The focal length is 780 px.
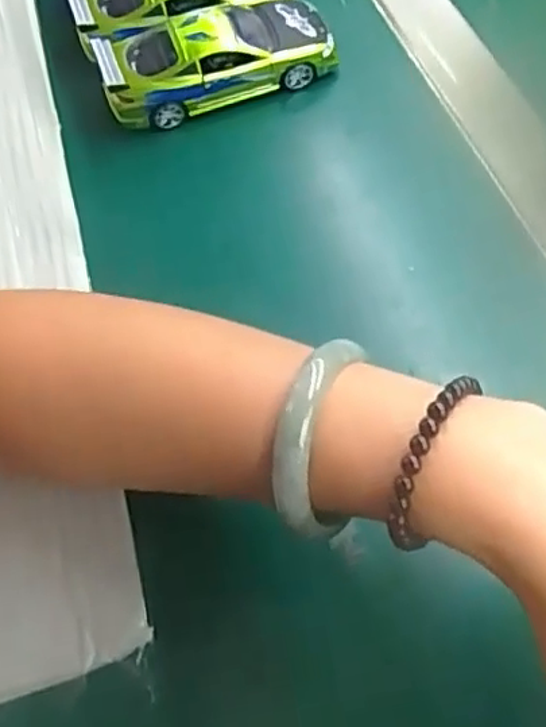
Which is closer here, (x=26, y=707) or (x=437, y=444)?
(x=437, y=444)

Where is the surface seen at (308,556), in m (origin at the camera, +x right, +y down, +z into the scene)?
(0.014, 0.075, 0.328)

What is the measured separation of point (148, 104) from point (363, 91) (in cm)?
11.8

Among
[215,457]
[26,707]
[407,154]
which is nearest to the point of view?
[215,457]

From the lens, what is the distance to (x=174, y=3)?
1.367ft

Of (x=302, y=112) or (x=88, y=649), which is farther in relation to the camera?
(x=302, y=112)

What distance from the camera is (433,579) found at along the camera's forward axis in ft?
1.05

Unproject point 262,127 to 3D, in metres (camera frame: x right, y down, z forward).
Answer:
(-0.006, -0.131, 0.421)

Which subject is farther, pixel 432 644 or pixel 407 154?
pixel 407 154

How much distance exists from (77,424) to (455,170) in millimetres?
226

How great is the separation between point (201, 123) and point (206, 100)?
0.01 m

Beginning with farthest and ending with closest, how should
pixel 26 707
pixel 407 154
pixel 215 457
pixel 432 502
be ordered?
pixel 407 154
pixel 26 707
pixel 215 457
pixel 432 502

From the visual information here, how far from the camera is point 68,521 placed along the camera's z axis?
1.055ft

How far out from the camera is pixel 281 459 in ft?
0.79

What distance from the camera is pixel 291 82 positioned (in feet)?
1.39

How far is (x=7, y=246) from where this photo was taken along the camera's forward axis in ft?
1.34

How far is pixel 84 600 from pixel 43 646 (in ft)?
0.07

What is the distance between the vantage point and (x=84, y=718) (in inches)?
12.13

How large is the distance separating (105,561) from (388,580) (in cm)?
11.1

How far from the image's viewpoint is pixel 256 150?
0.41 m

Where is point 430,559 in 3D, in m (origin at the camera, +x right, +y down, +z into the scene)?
(0.061, 0.074, 0.321)

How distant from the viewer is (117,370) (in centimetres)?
27.0

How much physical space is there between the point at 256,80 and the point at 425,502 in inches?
10.78
